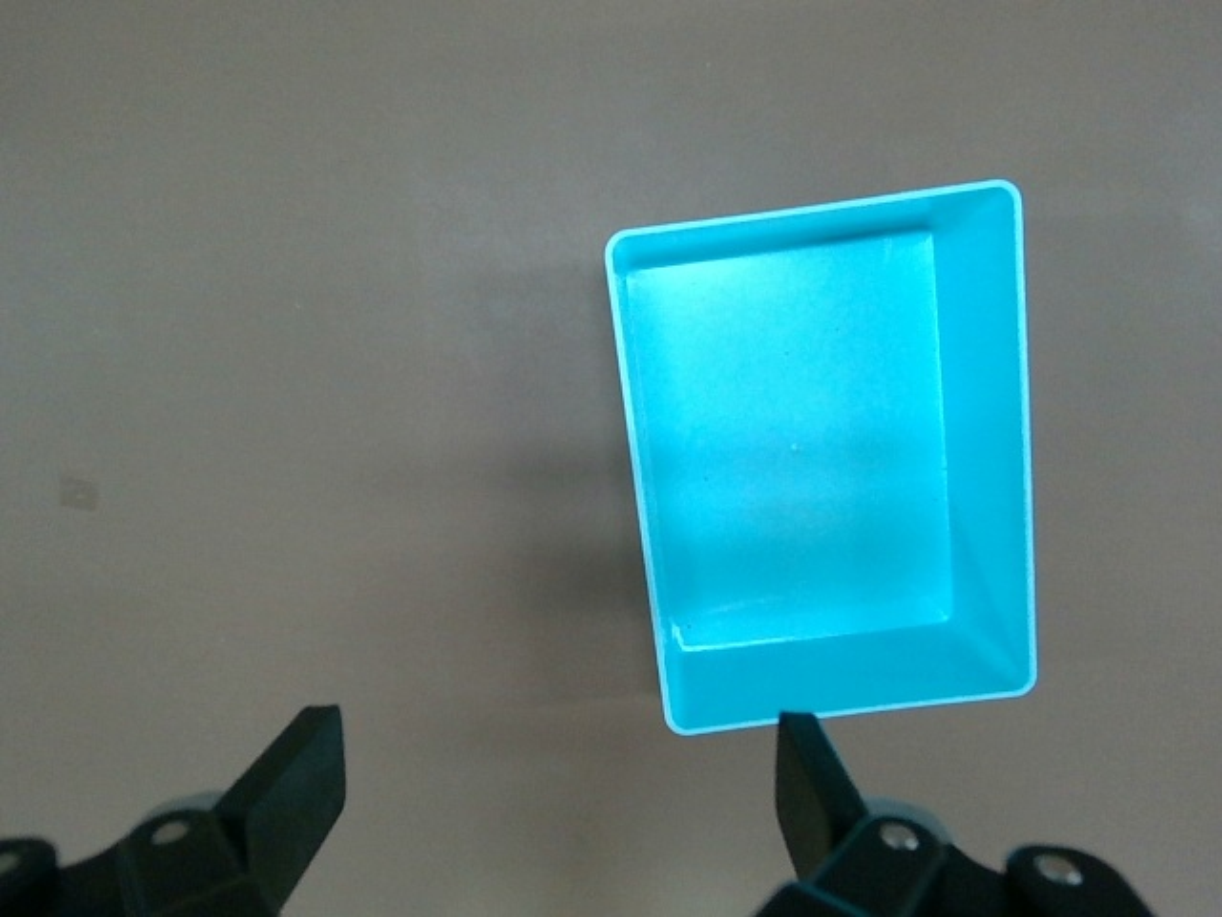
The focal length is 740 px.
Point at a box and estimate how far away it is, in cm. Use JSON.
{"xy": [841, 688], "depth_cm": 50.6}
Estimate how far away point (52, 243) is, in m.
0.522
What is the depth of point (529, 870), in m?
0.608
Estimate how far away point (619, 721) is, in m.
0.583
